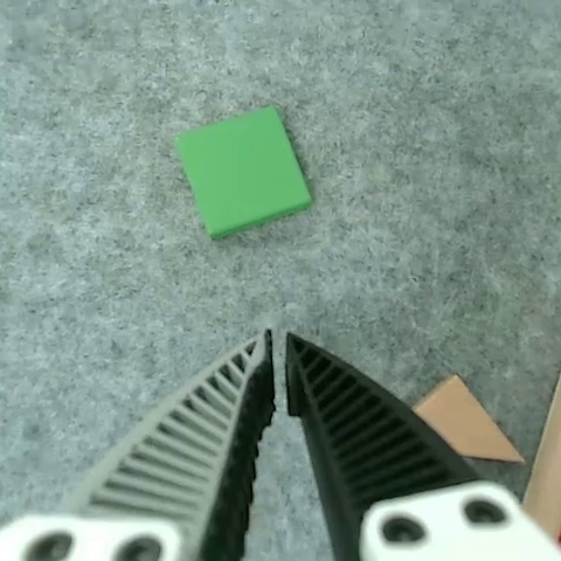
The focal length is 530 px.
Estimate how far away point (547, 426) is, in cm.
16.7
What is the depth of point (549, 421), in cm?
16.7
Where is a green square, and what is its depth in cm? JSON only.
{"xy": [243, 171], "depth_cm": 17.3}
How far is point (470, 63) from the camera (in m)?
0.193
